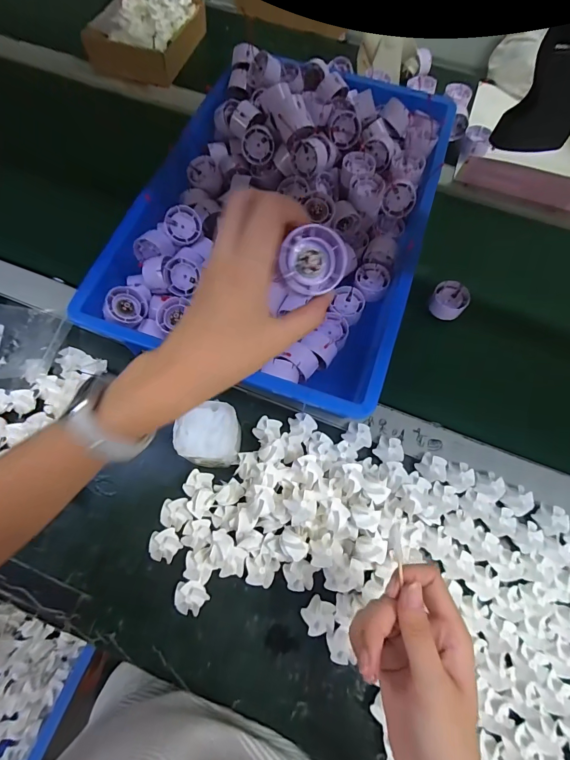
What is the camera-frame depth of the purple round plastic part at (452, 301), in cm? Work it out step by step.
Edges: (428, 301), (470, 300)
Real size parallel to the image plane: about 5.7 cm
Apparent size = sqrt((470 - 428)^2 + (301 - 300)^2) = 42 px
Focal length: about 370 px
Depth = focal length * real size / apparent size = 370 * 5.7 / 42 = 50.2 cm
